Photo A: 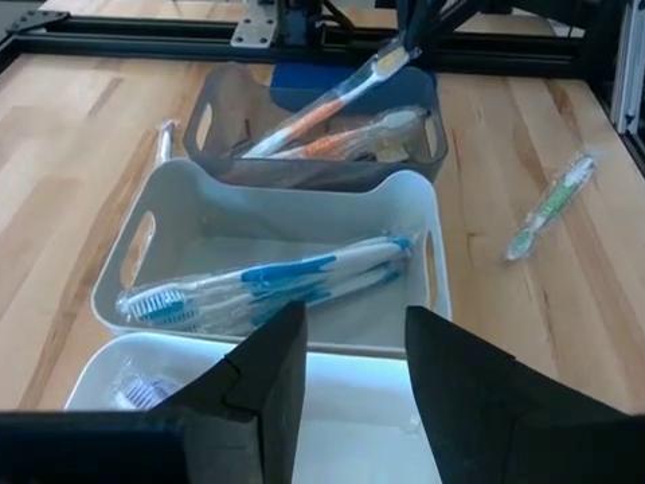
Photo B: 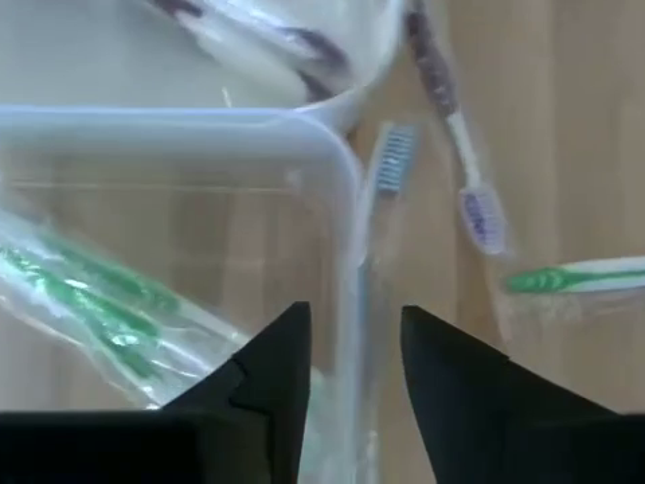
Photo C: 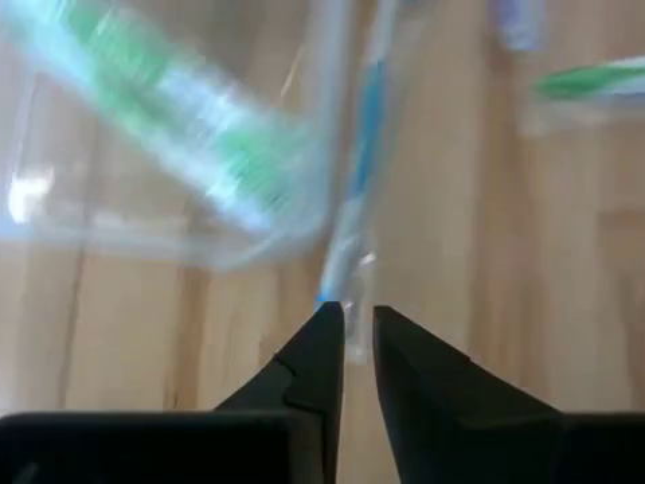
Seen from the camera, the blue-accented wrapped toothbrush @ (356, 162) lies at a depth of 190 mm.
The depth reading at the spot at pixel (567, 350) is 166 mm.
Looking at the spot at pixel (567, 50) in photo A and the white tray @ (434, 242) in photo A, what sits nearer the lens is the white tray @ (434, 242) in photo A.
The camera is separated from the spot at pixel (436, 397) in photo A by 86 mm.
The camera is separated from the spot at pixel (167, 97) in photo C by 168 mm.
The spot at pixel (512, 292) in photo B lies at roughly 195 mm from the camera.
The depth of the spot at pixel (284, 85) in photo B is 190 mm.
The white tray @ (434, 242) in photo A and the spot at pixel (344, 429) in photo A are 127 mm apart.
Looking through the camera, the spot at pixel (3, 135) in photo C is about 232 mm away.
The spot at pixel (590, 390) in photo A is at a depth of 286 mm.
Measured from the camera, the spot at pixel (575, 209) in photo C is 171 mm away.
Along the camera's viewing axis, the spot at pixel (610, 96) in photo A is 494 mm out.
